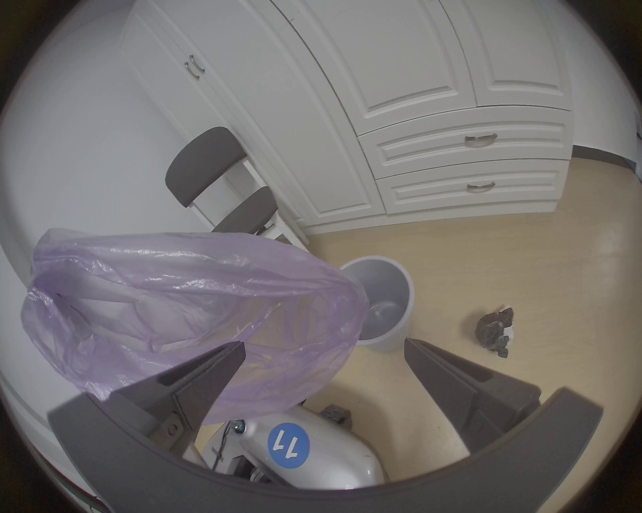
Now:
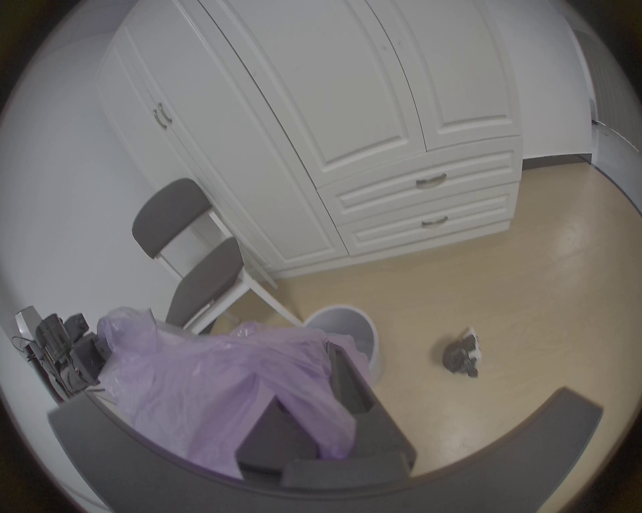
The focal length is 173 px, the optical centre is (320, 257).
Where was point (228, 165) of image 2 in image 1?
[264, 111]
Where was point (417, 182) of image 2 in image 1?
[466, 139]
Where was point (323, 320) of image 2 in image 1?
[354, 271]
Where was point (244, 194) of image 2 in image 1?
[280, 141]
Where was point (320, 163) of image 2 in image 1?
[362, 109]
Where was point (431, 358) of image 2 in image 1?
[461, 330]
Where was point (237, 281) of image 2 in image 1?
[270, 225]
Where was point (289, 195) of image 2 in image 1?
[328, 143]
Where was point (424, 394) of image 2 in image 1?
hidden
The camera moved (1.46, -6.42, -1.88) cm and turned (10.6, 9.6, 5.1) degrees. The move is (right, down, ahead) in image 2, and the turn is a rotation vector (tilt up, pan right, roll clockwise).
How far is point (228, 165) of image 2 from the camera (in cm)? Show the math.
In image 1: (264, 111)
Lens distortion: too large to triangulate
Estimated depth ≈ 57.3 cm
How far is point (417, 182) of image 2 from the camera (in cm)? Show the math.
In image 1: (466, 139)
Lens distortion: too large to triangulate
Estimated depth ≈ 52.3 cm
